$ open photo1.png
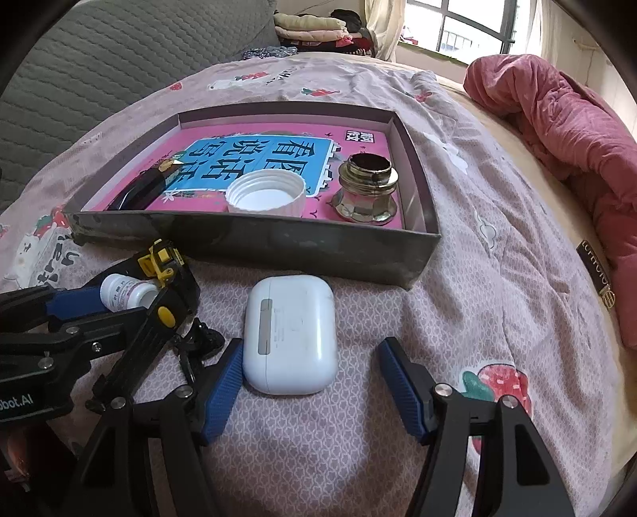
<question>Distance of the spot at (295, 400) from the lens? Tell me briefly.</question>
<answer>9.8 centimetres or so.</answer>
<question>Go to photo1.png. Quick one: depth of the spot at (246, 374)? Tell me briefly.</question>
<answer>Roughly 9.8 centimetres.</answer>
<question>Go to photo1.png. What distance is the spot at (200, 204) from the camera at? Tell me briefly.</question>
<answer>Maybe 15.9 centimetres.</answer>
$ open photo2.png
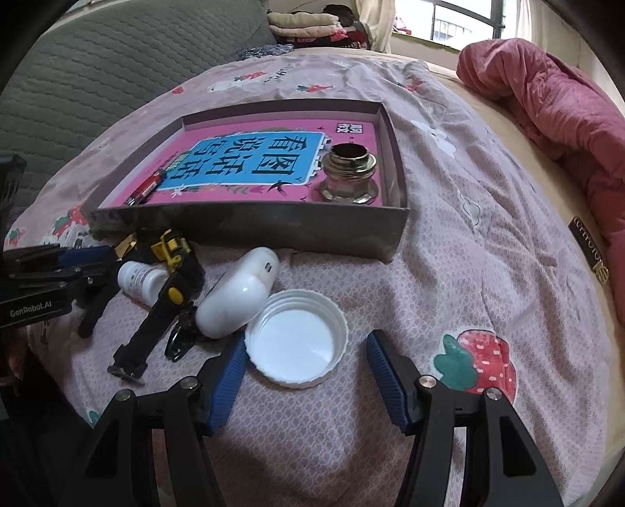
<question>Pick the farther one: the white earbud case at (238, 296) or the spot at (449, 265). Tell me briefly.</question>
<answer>The spot at (449, 265) is deeper.</answer>
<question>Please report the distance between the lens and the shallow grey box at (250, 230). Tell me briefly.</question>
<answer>Around 14.3 centimetres.</answer>
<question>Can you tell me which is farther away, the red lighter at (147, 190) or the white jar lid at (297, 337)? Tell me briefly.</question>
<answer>The red lighter is farther.</answer>
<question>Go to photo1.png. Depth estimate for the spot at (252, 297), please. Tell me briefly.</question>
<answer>That's 11.5 centimetres.</answer>
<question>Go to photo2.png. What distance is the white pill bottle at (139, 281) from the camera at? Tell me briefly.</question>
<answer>About 12.8 centimetres from the camera.</answer>
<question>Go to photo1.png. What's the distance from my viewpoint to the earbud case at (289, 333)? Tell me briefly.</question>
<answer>Roughly 10.4 centimetres.</answer>
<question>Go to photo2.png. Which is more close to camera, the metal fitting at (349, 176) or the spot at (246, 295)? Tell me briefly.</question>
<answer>The spot at (246, 295) is the nearer one.</answer>
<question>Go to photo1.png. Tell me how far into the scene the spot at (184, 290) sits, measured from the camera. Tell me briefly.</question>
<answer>Around 10.9 centimetres.</answer>
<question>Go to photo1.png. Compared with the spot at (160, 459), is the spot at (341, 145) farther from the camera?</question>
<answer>Yes</answer>
